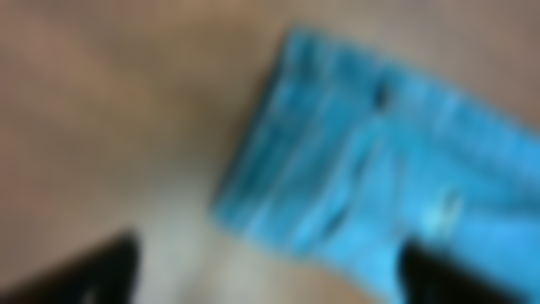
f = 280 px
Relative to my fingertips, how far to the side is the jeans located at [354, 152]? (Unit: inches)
right 3 inches
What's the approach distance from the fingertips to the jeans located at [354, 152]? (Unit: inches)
7 inches
